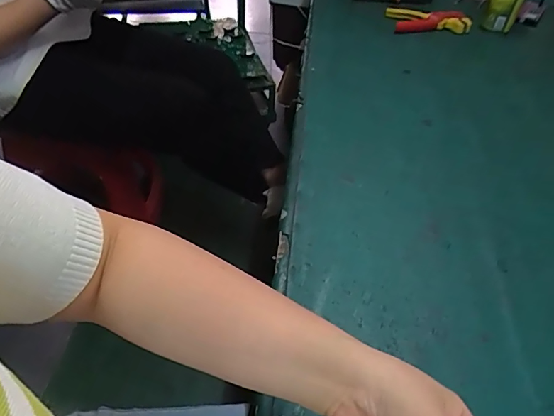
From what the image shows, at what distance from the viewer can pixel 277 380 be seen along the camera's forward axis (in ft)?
0.95

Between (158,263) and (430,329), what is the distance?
0.27m

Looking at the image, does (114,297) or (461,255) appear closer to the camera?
(114,297)

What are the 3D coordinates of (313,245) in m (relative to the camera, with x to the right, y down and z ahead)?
(0.041, 0.044, 0.499)

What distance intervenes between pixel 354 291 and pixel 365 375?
18.6 cm

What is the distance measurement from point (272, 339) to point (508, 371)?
0.25m

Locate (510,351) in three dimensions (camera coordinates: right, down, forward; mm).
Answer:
(223, 138, 412)

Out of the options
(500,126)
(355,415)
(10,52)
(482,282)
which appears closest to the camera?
(355,415)

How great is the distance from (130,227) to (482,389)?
33.6 cm

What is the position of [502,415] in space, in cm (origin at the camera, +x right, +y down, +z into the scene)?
(19.7, 18.1, 37.4)

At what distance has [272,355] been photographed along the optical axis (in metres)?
0.29

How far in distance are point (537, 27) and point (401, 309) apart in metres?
0.80

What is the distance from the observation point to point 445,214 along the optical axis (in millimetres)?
540

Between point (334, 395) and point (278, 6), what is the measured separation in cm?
174.0

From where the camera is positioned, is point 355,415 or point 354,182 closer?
point 355,415

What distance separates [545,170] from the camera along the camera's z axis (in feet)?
1.96

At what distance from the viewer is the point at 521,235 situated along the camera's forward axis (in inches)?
20.19

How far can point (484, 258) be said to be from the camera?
48.8 cm

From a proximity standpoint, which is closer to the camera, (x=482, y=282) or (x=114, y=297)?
(x=114, y=297)

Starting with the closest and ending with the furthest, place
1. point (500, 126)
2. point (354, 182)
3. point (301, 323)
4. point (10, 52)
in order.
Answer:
1. point (301, 323)
2. point (354, 182)
3. point (500, 126)
4. point (10, 52)

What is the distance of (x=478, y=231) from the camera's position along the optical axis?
0.52 m

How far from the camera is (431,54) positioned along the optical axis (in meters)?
0.85

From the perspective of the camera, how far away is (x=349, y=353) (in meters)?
0.28
